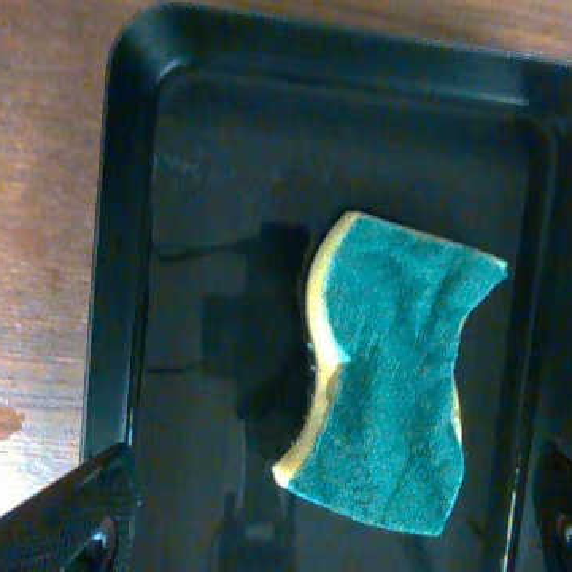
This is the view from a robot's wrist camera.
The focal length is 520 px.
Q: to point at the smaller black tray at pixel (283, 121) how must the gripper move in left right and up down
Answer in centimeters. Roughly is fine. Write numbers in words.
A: left: two centimetres, up: four centimetres
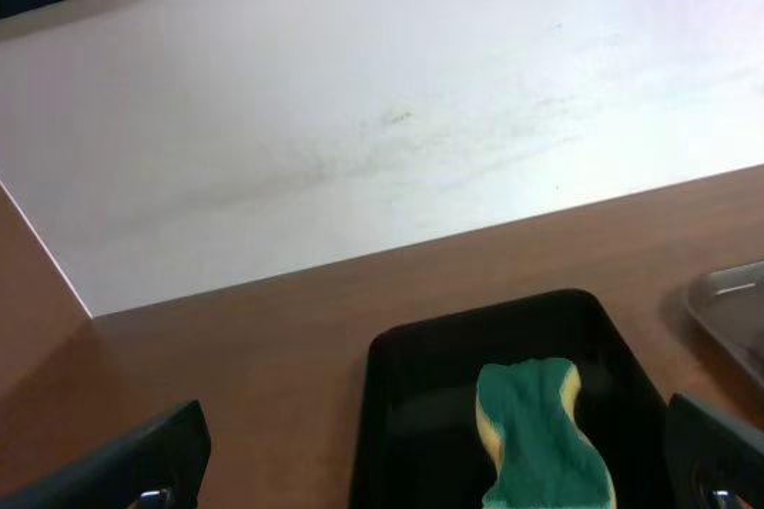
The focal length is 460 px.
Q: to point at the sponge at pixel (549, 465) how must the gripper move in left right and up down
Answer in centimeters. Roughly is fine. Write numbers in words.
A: right: six centimetres, down: fourteen centimetres
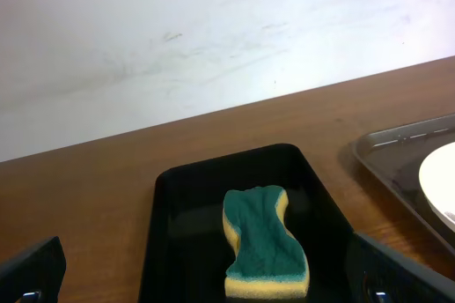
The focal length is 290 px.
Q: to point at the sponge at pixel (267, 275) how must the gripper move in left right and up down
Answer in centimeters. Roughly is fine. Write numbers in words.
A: right: five centimetres, down: twelve centimetres
